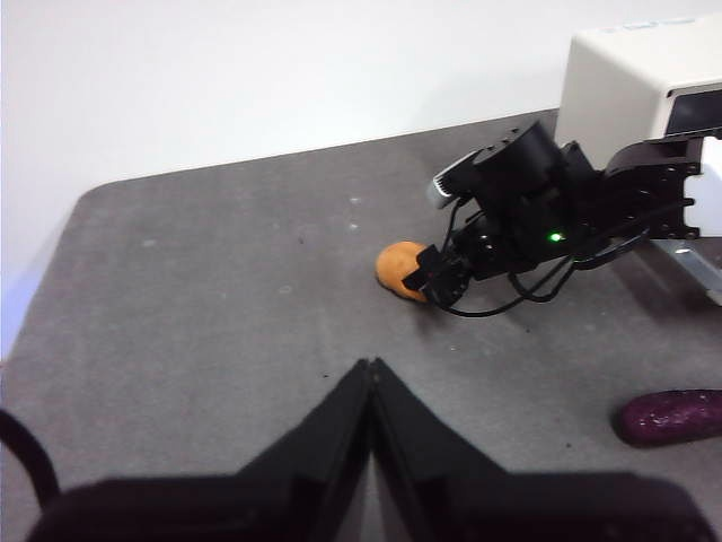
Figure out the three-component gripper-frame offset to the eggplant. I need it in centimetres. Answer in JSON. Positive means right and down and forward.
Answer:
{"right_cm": 24.3, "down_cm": 18.2, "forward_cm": 24.0}
